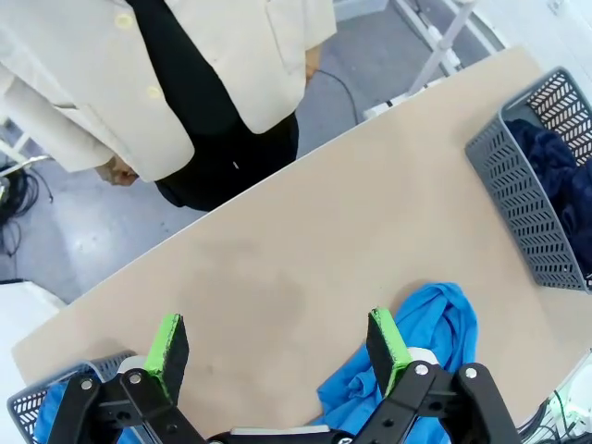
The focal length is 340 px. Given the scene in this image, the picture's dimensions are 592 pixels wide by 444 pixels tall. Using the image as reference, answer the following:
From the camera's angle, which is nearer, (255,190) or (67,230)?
(255,190)

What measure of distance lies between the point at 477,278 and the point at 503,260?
0.06 m

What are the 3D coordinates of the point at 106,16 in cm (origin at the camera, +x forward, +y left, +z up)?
(25.1, 18.3, 21.1)

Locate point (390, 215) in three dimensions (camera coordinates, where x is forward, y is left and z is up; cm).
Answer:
(46.3, -14.3, 1.7)

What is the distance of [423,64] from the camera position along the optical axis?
1.44 metres

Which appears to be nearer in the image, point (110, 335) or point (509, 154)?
point (509, 154)

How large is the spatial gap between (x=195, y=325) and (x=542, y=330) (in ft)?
1.85

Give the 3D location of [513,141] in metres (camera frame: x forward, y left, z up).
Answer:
(0.350, -0.283, 0.111)

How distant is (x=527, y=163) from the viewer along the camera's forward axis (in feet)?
1.14

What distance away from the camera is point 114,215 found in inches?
52.67

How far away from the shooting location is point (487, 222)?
46.3cm

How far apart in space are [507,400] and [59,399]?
688 mm

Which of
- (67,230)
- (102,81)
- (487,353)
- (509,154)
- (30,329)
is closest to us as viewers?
(102,81)

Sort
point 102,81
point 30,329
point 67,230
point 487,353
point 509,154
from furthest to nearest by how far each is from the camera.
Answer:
point 67,230, point 30,329, point 487,353, point 509,154, point 102,81

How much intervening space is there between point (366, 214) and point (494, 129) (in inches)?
8.51

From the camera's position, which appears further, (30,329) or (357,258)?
(30,329)

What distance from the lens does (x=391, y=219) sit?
0.46 m

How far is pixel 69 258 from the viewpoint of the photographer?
1.31 m

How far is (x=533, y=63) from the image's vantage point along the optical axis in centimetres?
50.4

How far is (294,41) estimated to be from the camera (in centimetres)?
43.0

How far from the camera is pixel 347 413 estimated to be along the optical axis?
393mm

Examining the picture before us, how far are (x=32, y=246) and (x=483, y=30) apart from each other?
264.6 centimetres

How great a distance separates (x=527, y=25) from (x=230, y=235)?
1.74 metres
